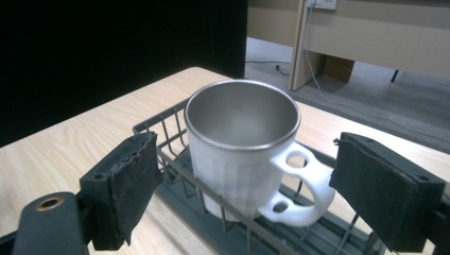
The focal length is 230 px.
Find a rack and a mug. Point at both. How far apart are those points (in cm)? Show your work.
Rack: pixel (238, 236), depth ~ 23.0 cm
Mug: pixel (242, 114), depth ~ 21.8 cm
Gap across the image ~ 12.1 cm
Depth gap = 23.0 - 21.8 = 1.2 cm
Distance = sqrt(gap across the image**2 + depth gap**2) = sqrt(12.1**2 + 1.2**2) = 12.2 cm
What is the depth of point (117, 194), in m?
0.065
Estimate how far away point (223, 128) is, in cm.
22.0
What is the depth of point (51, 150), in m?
0.378
